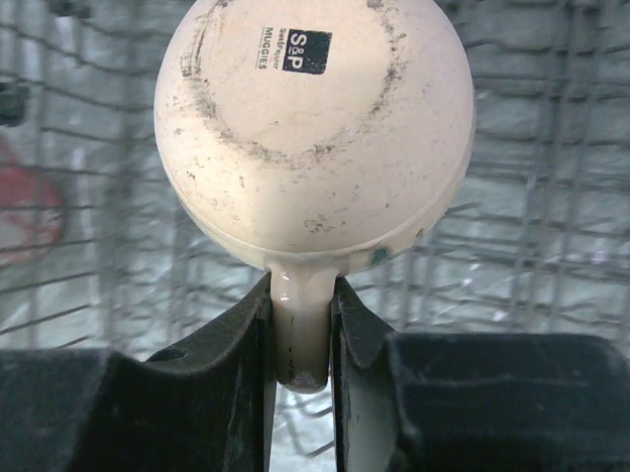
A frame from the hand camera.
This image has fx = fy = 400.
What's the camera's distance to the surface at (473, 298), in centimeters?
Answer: 28.1cm
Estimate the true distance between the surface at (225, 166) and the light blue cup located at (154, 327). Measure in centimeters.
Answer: No light blue cup in view
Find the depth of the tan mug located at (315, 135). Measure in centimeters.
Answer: 10.2cm
